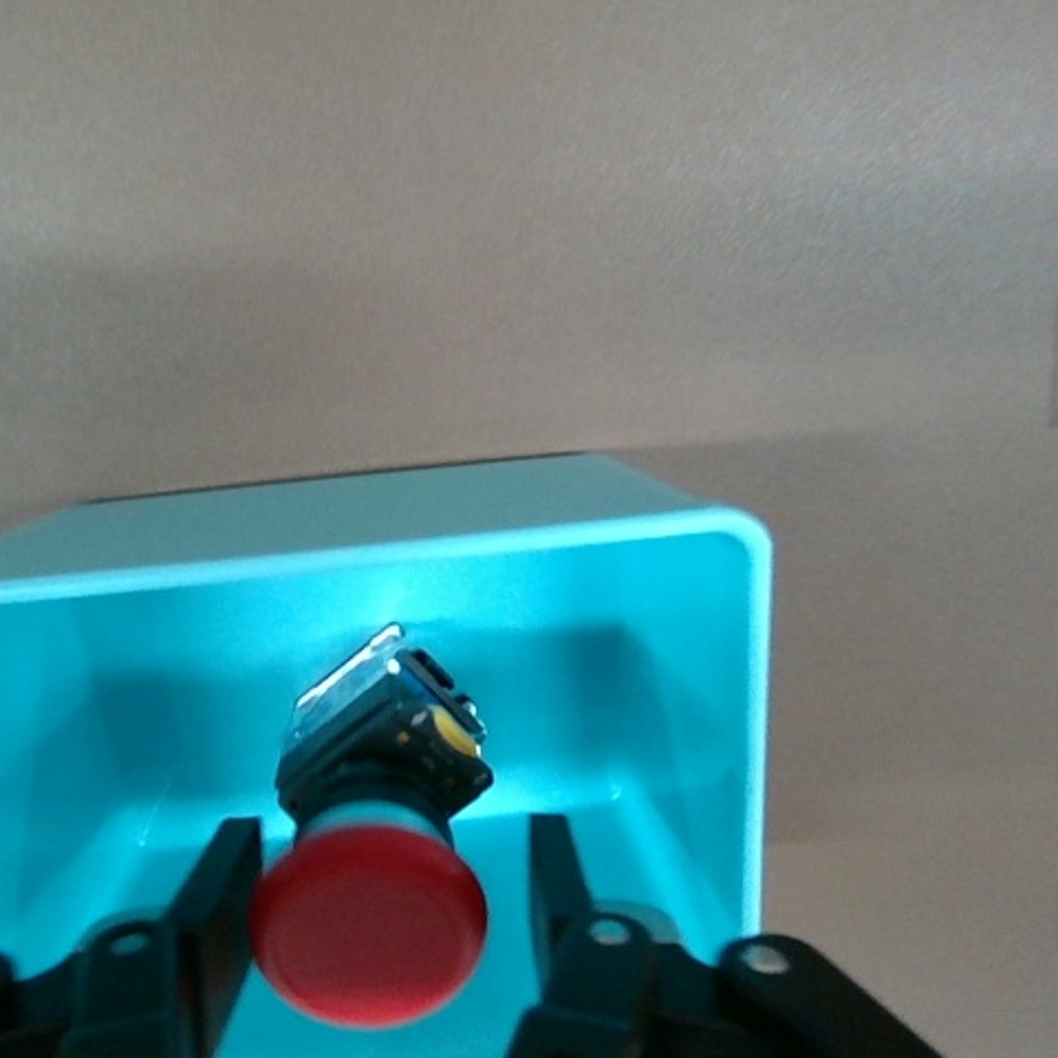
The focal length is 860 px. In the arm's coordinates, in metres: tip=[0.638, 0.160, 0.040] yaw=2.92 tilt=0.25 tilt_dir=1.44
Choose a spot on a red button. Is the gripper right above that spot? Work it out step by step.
Red button: pixel (371, 913)
Going straight down, the gripper lands at: (396, 861)
Gap right in the image ~ -0.002 m
Gap up in the image ~ 0.018 m (as if seen from straight overhead; perspective puts the point's pixel below the landing spot)
Image right, in the arm's axes = (cos(yaw), sin(yaw)) = (cos(2.92), sin(2.92)) = (-0.976, 0.220)
Image up, in the arm's axes = (-sin(yaw), cos(yaw)) = (-0.220, -0.976)
Move = gap right * image right + gap up * image up = -0.002 * (-0.976, 0.220) + 0.018 * (-0.220, -0.976) = (-0.002, -0.018) m
Goal = tip + move = (0.638, 0.160) + (-0.002, -0.018) = (0.636, 0.142) m
Length of the move = sqrt((-0.002)**2 + (-0.018)**2) = 0.018 m
Lined up (within 0.02 m)? 0.018 < 0.02, so yes
